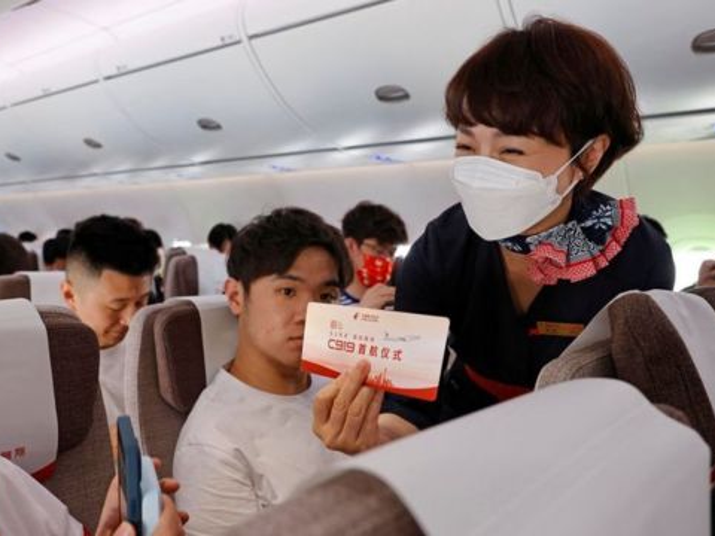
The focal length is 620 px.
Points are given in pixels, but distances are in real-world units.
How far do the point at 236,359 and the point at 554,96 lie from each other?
1.28 meters

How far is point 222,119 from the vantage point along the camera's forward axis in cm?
575

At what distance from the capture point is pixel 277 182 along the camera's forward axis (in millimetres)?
8613

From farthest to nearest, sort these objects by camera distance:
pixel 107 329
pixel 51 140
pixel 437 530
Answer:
pixel 51 140, pixel 107 329, pixel 437 530

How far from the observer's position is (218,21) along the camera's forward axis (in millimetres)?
4536

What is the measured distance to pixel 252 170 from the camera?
7.51 meters

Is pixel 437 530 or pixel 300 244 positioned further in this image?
pixel 300 244

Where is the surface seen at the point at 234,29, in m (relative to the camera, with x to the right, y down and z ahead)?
(-0.88, -1.70, 4.39)

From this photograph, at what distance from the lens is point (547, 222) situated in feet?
5.00

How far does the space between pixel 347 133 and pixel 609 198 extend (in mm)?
4046

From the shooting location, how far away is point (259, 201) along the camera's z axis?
30.2ft

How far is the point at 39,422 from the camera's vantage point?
156cm

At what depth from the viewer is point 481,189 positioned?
142 cm

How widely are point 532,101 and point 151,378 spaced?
1450mm

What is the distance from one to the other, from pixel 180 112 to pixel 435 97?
2.68m

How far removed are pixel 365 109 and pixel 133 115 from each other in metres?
2.79

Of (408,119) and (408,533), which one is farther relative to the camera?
(408,119)

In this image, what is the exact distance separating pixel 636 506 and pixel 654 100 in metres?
3.76

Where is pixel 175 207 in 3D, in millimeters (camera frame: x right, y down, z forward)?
(-3155, -1042, 10602)

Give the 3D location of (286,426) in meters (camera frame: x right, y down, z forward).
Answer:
(-0.21, 0.48, 1.86)

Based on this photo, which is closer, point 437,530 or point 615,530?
point 437,530

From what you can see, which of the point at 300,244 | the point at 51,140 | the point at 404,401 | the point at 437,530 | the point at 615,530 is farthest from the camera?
the point at 51,140

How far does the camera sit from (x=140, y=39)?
17.1ft
